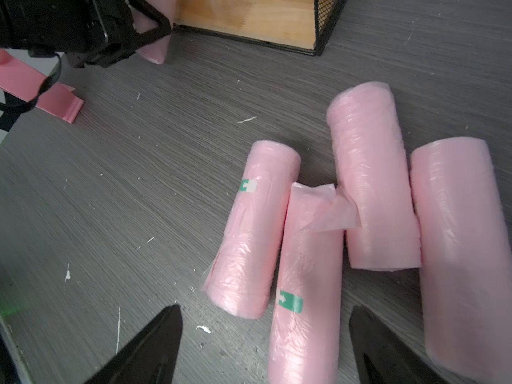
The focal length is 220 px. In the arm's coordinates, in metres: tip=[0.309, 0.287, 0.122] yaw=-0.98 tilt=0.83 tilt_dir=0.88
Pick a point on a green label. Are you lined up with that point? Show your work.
Green label: at (290, 301)
Spot straight below the gripper: (295, 299)
Gap right in the image ≈ -0.004 m
Gap up in the image ≈ -0.001 m
Image right, in the arm's axes = (cos(yaw), sin(yaw)) = (cos(-0.98), sin(-0.98)) = (0.557, -0.830)
Image up, in the arm's axes = (-sin(yaw), cos(yaw)) = (0.830, 0.557)
Move = gap right × image right + gap up × image up = -0.004 × (0.557, -0.830) + (-0.001) × (0.830, 0.557) = (-0.003, 0.003) m
New position = tip + move = (0.309, 0.287) + (-0.003, 0.003) = (0.306, 0.290) m
Distance to move = √((-0.003)² + 0.003²) = 0.004 m
Lined up (within 0.02 m)? 0.004 < 0.02, so yes
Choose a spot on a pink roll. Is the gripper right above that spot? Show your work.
Pink roll: at (476, 319)
Spot straight below the gripper: (295, 299)
Gap right in the image ≈ 0.104 m
Gap up in the image ≈ -0.005 m
Image right, in the arm's axes = (cos(yaw), sin(yaw)) = (cos(-0.98), sin(-0.98)) = (0.557, -0.830)
Image up, in the arm's axes = (-sin(yaw), cos(yaw)) = (0.830, 0.557)
Move = gap right × image right + gap up × image up = 0.104 × (0.557, -0.830) + (-0.005) × (0.830, 0.557) = (0.054, -0.089) m
New position = tip + move = (0.309, 0.287) + (0.054, -0.089) = (0.363, 0.198) m
Distance to move = √(0.054² + (-0.089)²) = 0.104 m
Lined up (within 0.02 m)? 0.104 ≥ 0.02, so no
